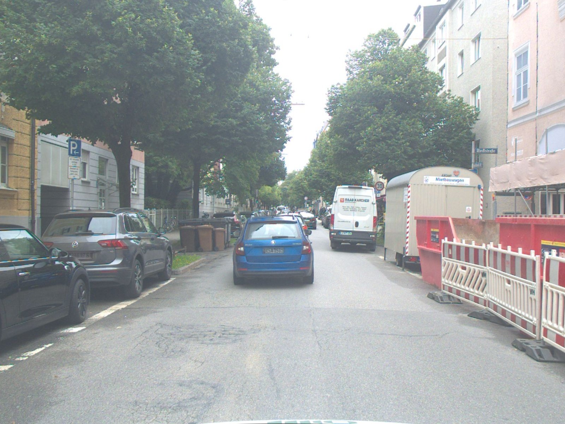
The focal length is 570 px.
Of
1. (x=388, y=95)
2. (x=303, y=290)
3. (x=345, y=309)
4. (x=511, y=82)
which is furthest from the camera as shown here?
(x=388, y=95)

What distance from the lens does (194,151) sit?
28.2 metres

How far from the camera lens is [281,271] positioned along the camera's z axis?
37.0 ft

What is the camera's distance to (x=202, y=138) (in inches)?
1004

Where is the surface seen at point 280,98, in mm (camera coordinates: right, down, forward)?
(-114, -5002, 26266)

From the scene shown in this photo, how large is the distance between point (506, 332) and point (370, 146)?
21.6 m

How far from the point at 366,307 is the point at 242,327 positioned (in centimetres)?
256

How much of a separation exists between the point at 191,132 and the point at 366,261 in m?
10.4

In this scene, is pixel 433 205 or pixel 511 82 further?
pixel 511 82

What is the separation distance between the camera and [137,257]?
10629mm

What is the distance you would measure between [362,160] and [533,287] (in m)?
22.1

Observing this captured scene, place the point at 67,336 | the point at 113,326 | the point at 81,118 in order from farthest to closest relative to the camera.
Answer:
the point at 81,118, the point at 113,326, the point at 67,336

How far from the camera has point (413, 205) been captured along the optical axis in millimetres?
16233

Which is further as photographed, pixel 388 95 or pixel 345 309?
pixel 388 95

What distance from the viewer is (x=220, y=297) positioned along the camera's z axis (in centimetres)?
1049

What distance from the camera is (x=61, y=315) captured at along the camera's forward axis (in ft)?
25.0

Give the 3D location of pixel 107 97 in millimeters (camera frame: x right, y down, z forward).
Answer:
(-4427, -2764, 14445)

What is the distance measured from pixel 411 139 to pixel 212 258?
13.3 metres

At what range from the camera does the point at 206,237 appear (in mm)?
24056

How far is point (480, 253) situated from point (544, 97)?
510 inches

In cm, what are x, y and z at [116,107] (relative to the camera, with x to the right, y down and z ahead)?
(-494, -294, 1691)

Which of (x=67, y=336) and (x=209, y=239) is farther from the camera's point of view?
(x=209, y=239)

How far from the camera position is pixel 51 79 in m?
12.7
